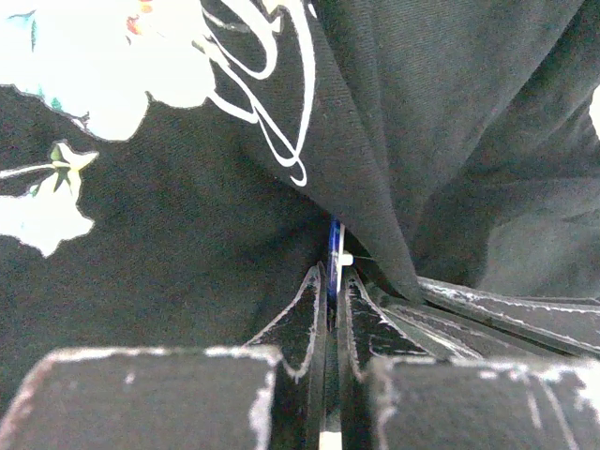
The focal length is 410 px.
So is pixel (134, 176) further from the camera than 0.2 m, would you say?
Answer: no
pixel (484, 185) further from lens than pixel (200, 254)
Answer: yes
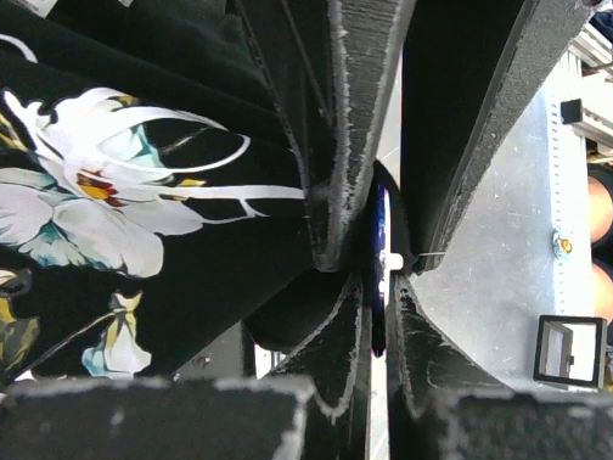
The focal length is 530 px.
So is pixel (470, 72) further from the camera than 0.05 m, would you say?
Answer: yes
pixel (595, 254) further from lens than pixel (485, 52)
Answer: yes
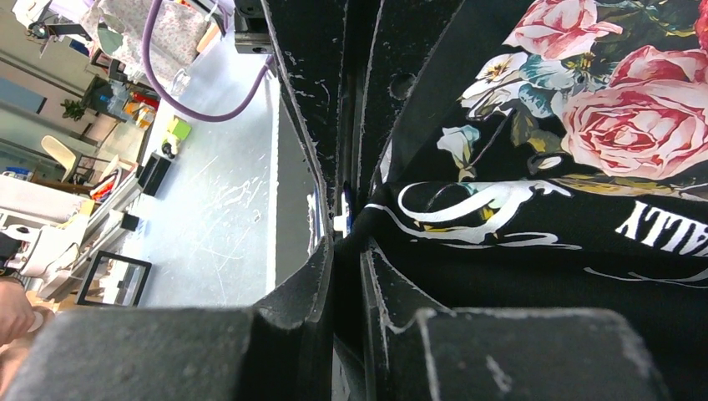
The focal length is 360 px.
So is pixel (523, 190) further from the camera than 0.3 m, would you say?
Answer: no
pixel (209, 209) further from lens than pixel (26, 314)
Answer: no
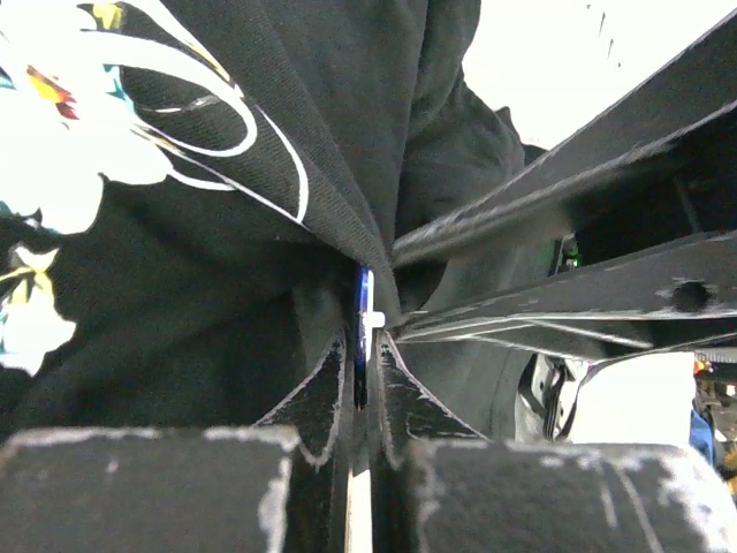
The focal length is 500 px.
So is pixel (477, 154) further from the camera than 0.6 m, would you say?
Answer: no
